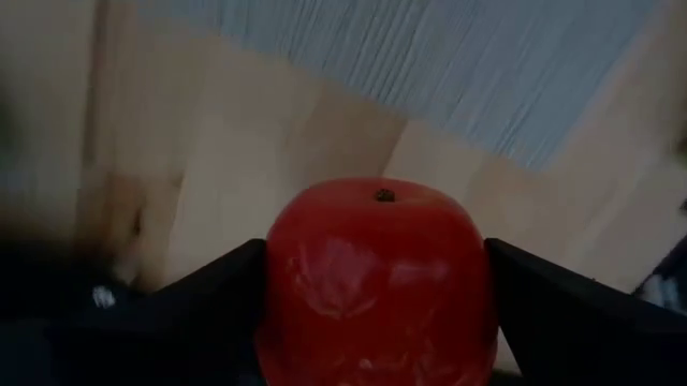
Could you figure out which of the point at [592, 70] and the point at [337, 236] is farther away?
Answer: point at [592, 70]
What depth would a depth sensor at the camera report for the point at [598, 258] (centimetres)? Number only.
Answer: 24.8
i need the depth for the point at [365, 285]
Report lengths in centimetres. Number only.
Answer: 7.8
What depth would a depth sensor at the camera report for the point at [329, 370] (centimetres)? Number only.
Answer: 8.2
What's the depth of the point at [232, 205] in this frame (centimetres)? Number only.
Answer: 19.5
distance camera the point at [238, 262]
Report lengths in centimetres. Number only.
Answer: 8.6
